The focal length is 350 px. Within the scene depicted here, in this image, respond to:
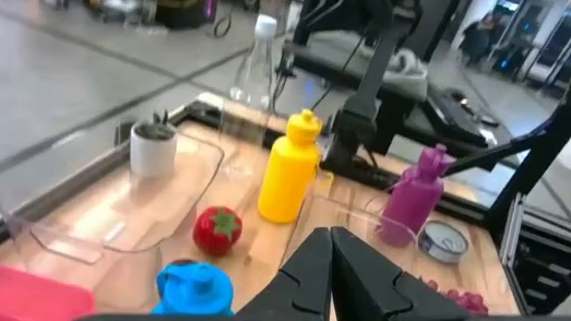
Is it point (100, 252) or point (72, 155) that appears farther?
point (72, 155)

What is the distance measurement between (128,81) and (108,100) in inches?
16.19

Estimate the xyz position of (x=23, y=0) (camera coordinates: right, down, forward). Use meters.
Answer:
(-2.773, -1.692, 3.908)

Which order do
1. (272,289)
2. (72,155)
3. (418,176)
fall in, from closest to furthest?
(272,289) < (418,176) < (72,155)

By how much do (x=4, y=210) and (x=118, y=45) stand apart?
3.754 meters

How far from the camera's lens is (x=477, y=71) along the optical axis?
506.0 centimetres

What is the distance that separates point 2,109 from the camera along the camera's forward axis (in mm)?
2217

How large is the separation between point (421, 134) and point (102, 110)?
224.5cm

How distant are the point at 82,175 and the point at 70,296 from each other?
0.847 ft

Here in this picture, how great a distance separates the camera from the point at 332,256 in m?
0.084

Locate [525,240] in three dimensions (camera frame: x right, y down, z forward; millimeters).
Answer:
(528, 176, 743)

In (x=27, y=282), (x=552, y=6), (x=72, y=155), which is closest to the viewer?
(x=27, y=282)

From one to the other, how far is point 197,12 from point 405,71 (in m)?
4.134

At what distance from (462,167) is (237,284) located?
0.511m

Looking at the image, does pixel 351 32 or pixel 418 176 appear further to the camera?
pixel 418 176

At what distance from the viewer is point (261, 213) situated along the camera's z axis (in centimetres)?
60.8

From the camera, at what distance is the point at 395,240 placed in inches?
23.22

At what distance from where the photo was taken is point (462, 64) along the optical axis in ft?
16.765

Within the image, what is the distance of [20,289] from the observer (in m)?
0.351

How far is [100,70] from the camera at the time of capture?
305.6 centimetres

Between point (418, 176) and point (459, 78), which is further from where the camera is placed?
point (459, 78)

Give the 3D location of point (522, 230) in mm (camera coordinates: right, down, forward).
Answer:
(525, 155, 750)

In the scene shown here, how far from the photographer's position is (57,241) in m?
0.349
